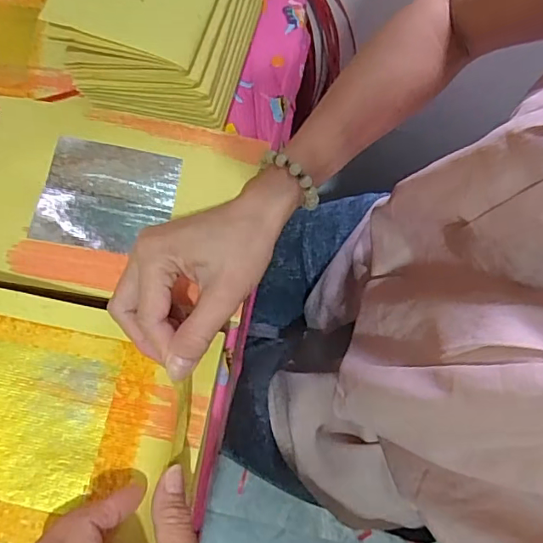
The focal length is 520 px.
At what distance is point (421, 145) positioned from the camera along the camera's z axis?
0.657 metres

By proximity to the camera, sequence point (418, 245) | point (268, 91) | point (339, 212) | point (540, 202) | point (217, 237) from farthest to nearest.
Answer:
point (339, 212) > point (268, 91) > point (418, 245) > point (217, 237) > point (540, 202)

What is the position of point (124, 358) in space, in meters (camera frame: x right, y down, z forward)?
(-0.097, 0.056, 0.341)

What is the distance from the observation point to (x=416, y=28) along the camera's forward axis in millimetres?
370

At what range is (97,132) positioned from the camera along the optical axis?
0.418 metres

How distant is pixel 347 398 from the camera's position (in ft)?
1.111

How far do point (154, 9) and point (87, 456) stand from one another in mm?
318

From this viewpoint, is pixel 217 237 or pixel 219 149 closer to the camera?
pixel 217 237

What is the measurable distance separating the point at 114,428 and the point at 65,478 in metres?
0.040

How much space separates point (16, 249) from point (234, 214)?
0.187 meters

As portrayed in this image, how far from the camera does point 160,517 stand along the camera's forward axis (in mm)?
276

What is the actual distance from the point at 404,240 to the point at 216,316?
0.584 ft

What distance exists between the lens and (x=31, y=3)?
0.494m

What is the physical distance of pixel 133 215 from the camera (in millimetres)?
409

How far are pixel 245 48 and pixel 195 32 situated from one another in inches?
3.66

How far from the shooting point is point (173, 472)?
11.53 inches

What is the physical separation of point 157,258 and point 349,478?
0.948ft

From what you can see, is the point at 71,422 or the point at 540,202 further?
the point at 71,422

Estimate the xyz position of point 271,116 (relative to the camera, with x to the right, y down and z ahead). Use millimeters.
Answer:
(-1, -151, 498)

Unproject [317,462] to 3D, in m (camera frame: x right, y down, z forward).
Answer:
(0.041, 0.176, 0.503)

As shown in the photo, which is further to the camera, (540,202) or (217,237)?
(217,237)

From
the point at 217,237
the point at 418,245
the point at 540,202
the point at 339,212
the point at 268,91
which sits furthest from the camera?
the point at 339,212

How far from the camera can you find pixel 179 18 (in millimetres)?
383
